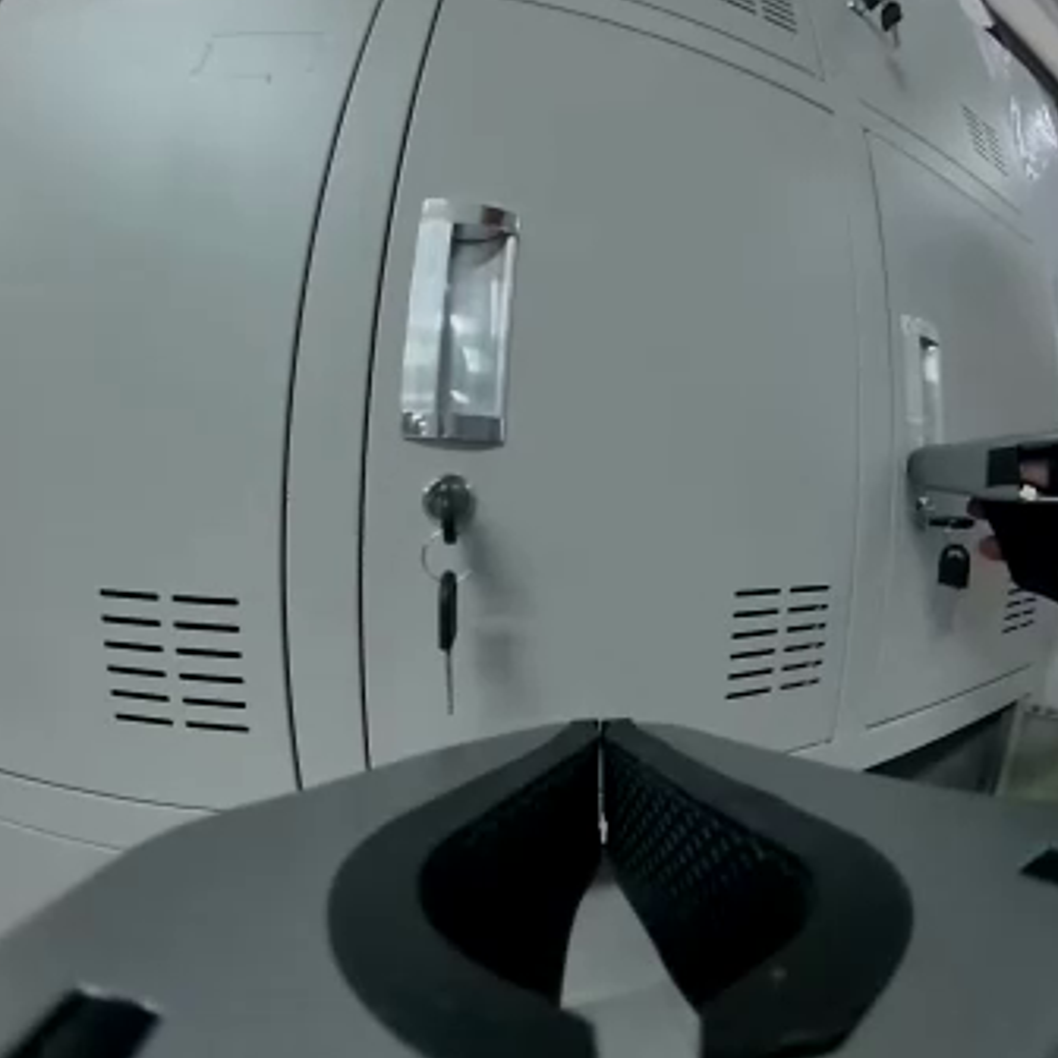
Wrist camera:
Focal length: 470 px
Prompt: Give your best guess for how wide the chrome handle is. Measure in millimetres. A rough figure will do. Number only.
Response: 42

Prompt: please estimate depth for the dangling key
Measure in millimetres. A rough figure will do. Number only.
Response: 157

